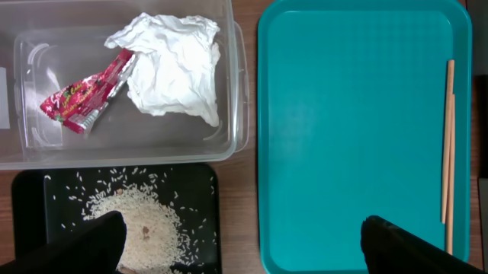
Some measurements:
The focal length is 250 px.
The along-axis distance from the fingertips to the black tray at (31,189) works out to 21 centimetres.
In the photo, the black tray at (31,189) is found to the left of the gripper.
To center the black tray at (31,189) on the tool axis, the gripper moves 30 centimetres left and 15 centimetres down.
